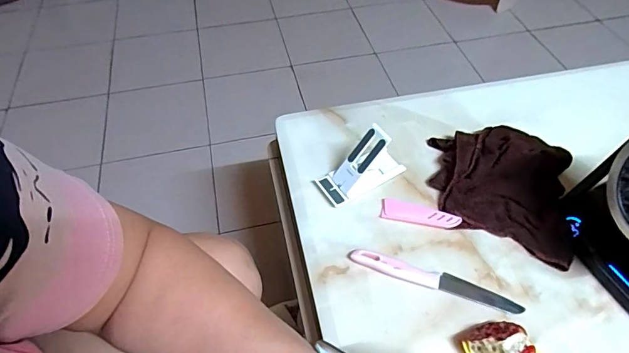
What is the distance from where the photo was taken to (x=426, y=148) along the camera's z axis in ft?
1.939

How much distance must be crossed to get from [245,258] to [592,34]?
1.666 m

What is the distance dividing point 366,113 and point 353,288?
28.6 centimetres

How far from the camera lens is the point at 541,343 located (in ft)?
1.386

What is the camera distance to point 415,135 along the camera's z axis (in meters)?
0.607

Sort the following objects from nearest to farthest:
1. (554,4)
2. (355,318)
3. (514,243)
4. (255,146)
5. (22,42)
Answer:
(355,318)
(514,243)
(255,146)
(22,42)
(554,4)

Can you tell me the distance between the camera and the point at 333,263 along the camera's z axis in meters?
0.484

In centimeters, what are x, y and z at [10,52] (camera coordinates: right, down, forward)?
(-104.9, -43.0, 141.0)

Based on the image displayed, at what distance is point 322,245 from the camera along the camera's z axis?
499 mm

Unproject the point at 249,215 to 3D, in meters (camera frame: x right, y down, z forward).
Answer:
(-0.160, 0.097, 1.009)

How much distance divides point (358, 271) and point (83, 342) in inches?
11.28

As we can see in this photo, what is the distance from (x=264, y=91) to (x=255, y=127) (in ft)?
0.602

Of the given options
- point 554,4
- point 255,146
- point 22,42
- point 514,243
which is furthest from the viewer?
point 554,4

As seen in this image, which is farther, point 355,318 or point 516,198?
point 516,198

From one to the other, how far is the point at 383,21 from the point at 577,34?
729mm

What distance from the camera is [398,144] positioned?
1.943 feet

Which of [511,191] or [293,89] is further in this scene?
[293,89]

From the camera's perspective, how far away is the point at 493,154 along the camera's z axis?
0.537m

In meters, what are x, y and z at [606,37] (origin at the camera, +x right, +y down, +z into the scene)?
(1.077, -0.513, 1.502)

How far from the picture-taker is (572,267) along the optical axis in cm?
47.7

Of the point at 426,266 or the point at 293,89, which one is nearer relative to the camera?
the point at 426,266

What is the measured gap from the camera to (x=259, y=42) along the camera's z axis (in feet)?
5.268

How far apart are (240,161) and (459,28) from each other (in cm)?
110.6
